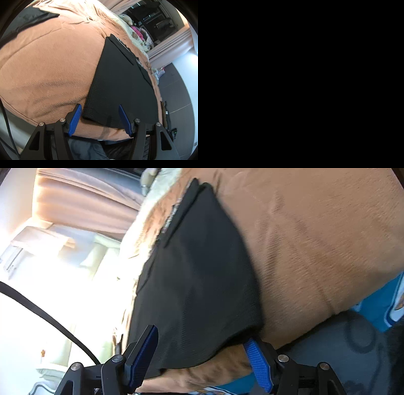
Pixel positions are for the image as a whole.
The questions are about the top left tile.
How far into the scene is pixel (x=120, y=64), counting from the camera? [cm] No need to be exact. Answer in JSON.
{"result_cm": 29}
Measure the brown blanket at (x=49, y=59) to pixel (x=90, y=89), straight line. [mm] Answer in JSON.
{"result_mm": 102}
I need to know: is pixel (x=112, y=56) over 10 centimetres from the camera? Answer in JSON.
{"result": true}
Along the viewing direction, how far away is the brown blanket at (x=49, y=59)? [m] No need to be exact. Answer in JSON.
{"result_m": 0.12}
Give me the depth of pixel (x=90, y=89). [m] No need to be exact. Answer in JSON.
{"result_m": 0.15}
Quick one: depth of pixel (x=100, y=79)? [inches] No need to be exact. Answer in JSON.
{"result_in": 7}
